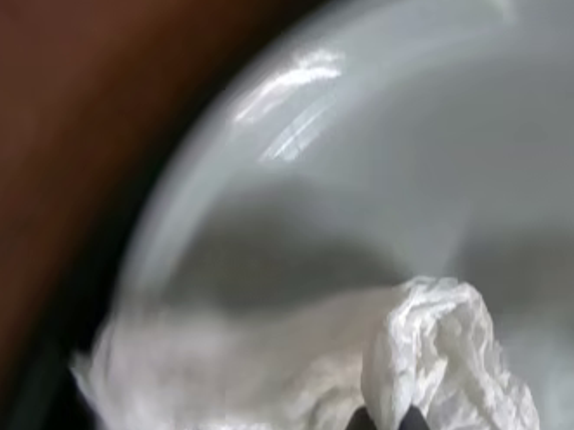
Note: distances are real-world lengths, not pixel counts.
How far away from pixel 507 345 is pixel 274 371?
55 mm

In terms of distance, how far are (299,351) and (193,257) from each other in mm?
31

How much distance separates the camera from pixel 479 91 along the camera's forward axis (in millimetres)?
128

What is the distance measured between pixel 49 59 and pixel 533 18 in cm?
10.8

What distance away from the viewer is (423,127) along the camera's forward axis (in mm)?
128

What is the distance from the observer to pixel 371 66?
0.127 metres

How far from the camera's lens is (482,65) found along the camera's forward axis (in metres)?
0.127

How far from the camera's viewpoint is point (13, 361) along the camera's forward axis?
133 millimetres

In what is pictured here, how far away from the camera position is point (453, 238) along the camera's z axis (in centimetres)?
12.8

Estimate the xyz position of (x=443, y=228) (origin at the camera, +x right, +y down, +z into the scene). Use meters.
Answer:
(0.037, 0.003, 0.128)

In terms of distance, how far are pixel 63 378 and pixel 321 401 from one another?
0.057 meters

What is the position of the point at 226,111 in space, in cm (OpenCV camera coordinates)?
(-1.3, -2.2, 12.9)

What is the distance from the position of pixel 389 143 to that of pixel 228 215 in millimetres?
40

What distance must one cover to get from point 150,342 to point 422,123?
0.078m

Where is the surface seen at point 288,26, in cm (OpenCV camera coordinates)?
(0.1, -4.2, 12.8)

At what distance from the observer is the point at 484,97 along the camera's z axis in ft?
0.419

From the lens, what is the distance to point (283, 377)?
12.3 centimetres

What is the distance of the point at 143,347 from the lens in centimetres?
12.9
